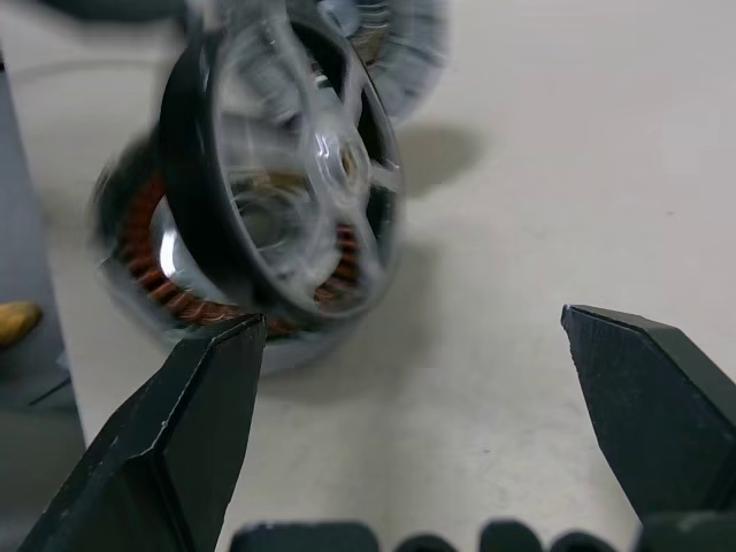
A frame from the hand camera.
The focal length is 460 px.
* **d(the spot at <400, 431>, the motor housing at <161, 283>) (cm):** 8.9
* **estimated depth of the spot at <291, 411> (cm):** 14.8
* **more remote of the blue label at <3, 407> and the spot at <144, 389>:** Not in this picture
